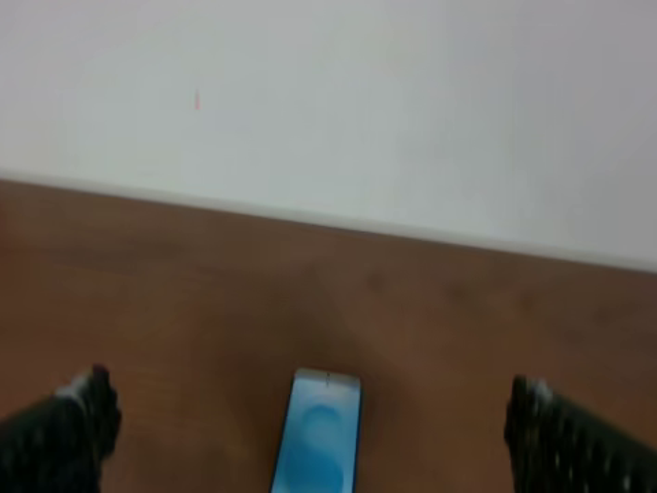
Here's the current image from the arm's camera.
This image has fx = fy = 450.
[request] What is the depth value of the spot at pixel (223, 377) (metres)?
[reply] Roughly 0.476 metres.
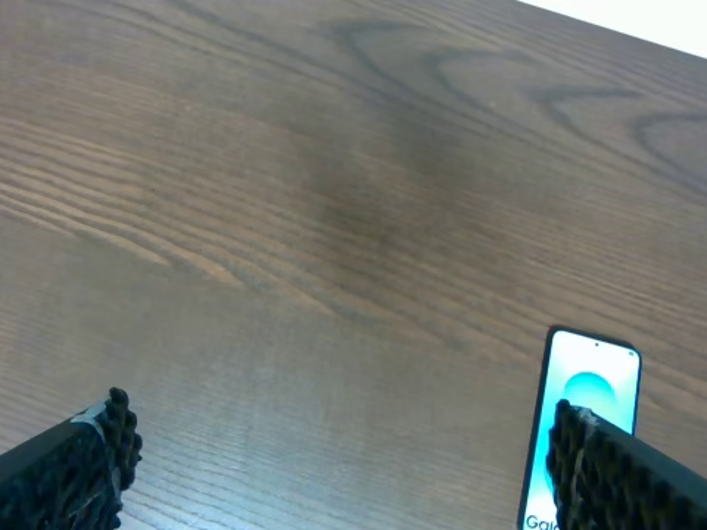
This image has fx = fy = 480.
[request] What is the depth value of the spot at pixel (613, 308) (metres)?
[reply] Roughly 0.398 metres.
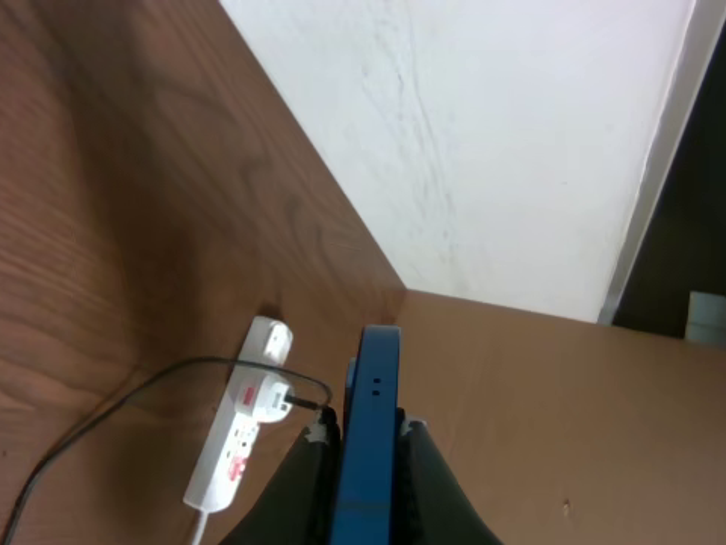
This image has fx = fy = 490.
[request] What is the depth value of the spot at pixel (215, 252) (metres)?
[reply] Roughly 0.476 metres.
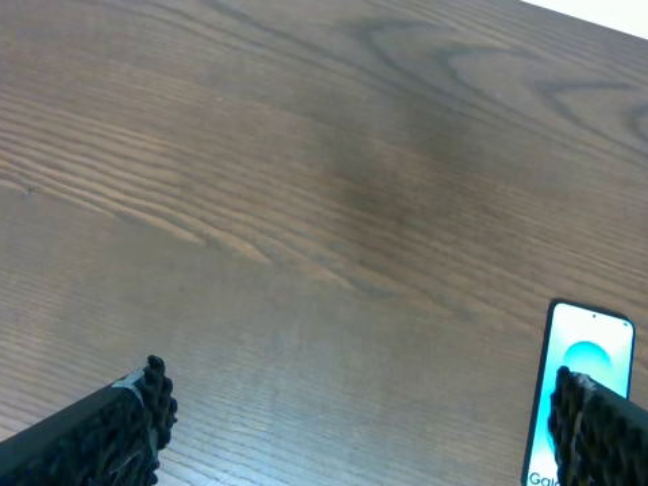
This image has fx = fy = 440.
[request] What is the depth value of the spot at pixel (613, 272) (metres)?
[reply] Roughly 0.375 metres.
